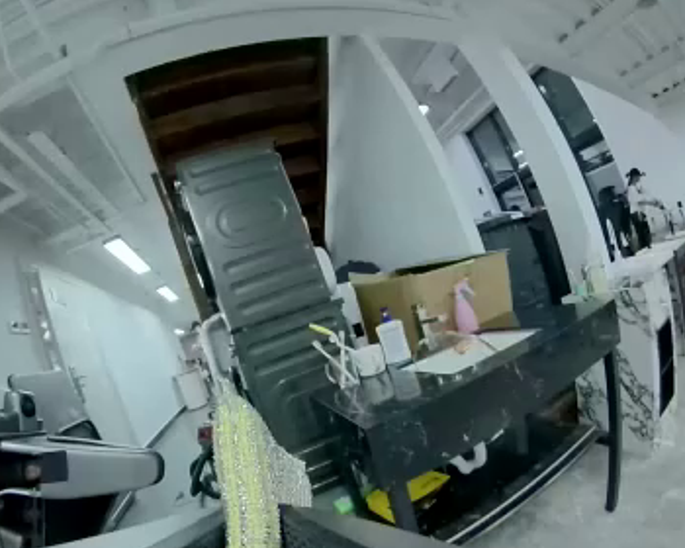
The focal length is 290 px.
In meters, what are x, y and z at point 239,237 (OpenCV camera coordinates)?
(-0.437, -0.171, 1.259)

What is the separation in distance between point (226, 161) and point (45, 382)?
5.547ft

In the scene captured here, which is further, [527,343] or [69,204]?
[69,204]

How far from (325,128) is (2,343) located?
270.1cm

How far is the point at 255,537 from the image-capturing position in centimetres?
7.0

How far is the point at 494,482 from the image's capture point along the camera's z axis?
0.840m

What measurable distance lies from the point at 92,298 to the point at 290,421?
3.135 metres

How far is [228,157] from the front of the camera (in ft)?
4.372

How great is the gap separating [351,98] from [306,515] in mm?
2490

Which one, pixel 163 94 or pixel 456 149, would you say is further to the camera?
pixel 456 149

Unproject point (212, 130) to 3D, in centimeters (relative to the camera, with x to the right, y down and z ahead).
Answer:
(-83.6, -103.9, 191.6)

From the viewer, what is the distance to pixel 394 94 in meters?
1.789

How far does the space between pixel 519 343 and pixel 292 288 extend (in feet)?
2.892

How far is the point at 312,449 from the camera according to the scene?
1.159m

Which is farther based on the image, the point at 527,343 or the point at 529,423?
the point at 529,423

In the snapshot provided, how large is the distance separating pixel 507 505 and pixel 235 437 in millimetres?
1057

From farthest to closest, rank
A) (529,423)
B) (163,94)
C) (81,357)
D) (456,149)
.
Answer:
(456,149) → (81,357) → (163,94) → (529,423)

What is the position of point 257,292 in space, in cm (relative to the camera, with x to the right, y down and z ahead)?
(-35.8, 7.1, 123.0)

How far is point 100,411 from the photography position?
1807mm

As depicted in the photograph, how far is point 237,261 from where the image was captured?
123.1cm

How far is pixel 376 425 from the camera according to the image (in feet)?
1.710

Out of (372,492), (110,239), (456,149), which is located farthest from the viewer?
(456,149)

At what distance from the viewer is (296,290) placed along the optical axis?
129.8 centimetres
